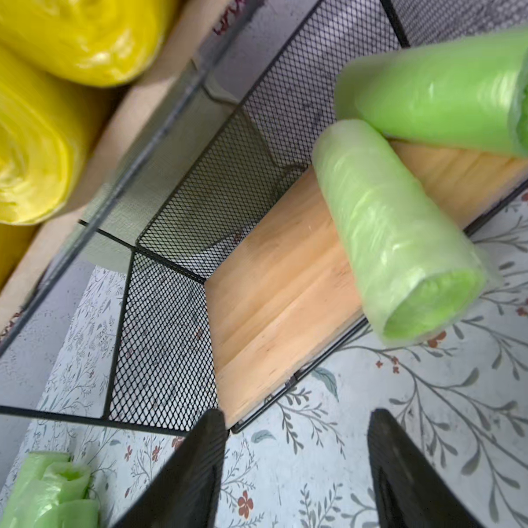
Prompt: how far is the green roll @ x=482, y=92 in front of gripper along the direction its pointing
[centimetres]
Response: 9.2 centimetres.

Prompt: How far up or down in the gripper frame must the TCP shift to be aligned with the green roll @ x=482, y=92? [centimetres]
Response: Up by 9.1 centimetres.

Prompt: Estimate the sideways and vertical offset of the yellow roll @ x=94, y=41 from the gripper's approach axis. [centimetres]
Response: Left by 5.1 centimetres, up by 10.0 centimetres.

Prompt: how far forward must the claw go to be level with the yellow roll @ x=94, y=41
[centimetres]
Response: 2.5 centimetres.

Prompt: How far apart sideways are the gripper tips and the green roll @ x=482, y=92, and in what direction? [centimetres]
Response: Right by 8.5 centimetres.

